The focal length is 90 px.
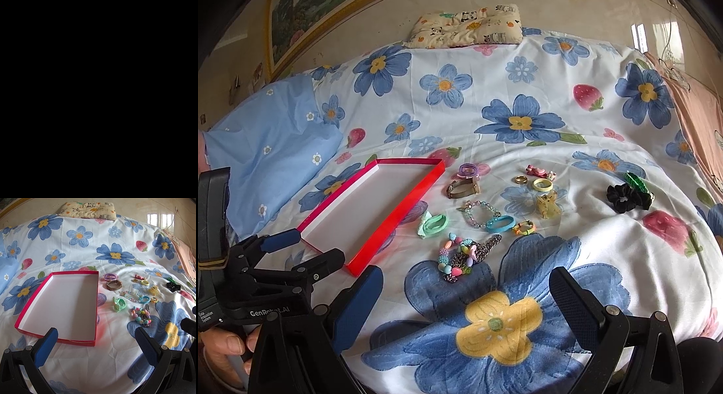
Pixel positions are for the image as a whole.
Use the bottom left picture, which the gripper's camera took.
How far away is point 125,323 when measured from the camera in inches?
8.30

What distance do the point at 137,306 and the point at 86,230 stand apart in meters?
0.610

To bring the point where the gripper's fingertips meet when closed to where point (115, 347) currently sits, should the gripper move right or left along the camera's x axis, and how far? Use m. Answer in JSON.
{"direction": "right", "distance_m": 0.037}

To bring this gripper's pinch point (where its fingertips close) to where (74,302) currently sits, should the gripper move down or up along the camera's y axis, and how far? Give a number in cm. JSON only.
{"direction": "up", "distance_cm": 2.4}

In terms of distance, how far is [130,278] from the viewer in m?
0.405

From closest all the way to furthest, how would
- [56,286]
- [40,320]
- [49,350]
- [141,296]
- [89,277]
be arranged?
1. [49,350]
2. [40,320]
3. [141,296]
4. [56,286]
5. [89,277]

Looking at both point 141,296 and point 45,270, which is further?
point 45,270

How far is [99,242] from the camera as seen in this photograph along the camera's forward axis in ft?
1.974

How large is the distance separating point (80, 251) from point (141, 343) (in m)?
0.648

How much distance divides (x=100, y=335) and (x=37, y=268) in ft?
1.912

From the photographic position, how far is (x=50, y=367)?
126mm

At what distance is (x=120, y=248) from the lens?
0.648m

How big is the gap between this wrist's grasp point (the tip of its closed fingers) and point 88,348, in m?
0.074

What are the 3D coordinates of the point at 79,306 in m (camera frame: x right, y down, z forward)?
(-0.052, 0.029, 0.259)

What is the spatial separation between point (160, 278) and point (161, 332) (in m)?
0.329

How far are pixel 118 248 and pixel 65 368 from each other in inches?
29.73

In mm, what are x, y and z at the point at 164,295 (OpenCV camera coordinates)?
(268, -6, 302)

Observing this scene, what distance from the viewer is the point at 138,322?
0.686 feet

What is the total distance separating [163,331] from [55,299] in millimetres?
324

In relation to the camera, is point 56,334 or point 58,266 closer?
point 56,334

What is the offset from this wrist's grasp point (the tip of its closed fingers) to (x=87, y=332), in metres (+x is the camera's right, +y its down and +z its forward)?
(-0.021, 0.038, 0.066)

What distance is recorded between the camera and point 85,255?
60.0 centimetres

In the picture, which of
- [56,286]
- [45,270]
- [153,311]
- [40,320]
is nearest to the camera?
[40,320]

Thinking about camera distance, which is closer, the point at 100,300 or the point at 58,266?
the point at 100,300

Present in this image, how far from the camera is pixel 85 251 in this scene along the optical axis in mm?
600

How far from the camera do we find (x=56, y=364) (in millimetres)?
133

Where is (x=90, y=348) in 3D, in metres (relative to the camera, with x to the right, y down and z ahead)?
(-0.014, 0.104, 0.164)
